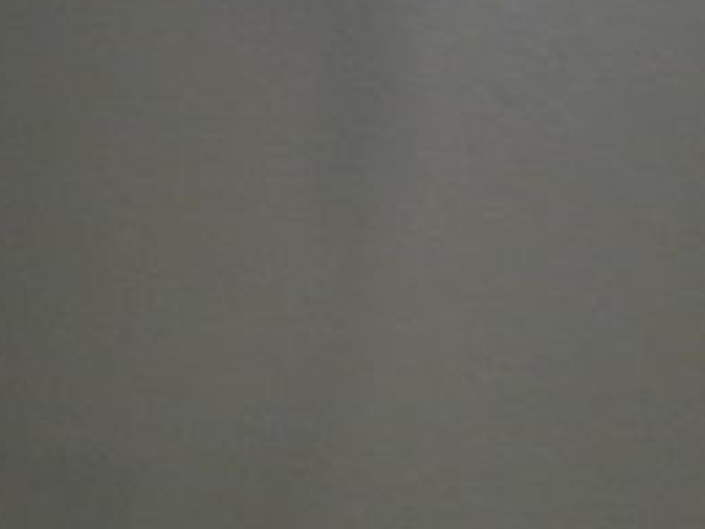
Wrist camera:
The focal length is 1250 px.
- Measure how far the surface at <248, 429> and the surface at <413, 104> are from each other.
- The surface at <413, 104> lies at a distance from the surface at <248, 429> of about 95 mm.
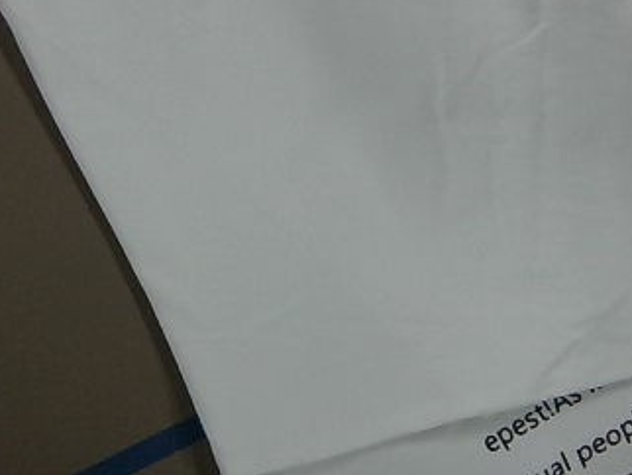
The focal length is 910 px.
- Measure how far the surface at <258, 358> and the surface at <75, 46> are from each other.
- The surface at <75, 46> lies at a distance from the surface at <258, 358> of about 152 mm.
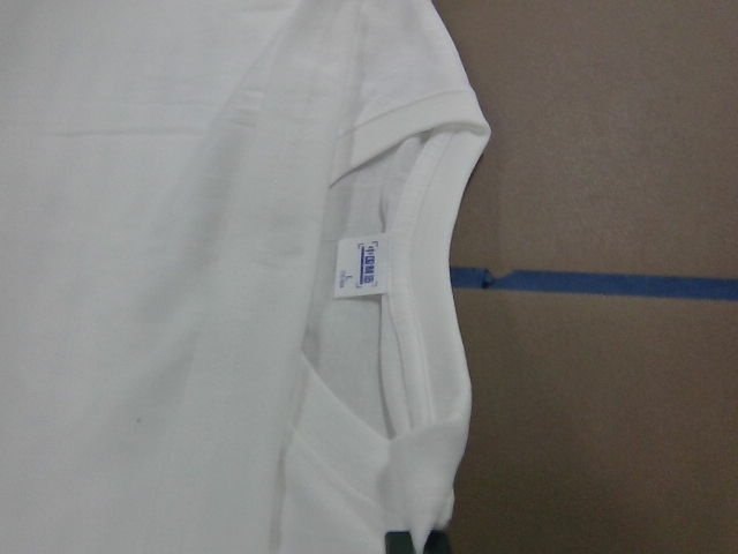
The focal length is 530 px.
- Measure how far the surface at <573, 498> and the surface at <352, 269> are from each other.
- The surface at <352, 269> lies at a distance from the surface at <573, 498> of about 129 mm.
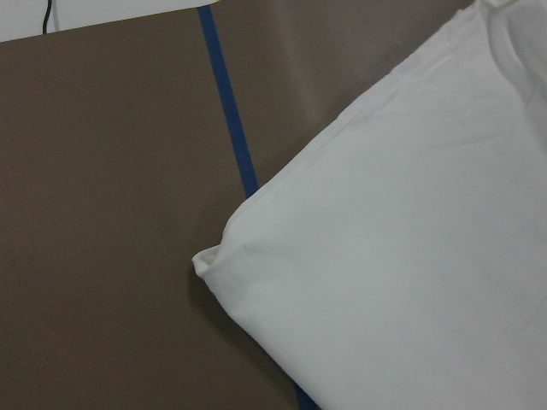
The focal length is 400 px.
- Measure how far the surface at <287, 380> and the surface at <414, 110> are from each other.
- The surface at <414, 110> lies at a distance from the surface at <287, 380> of about 210 mm.
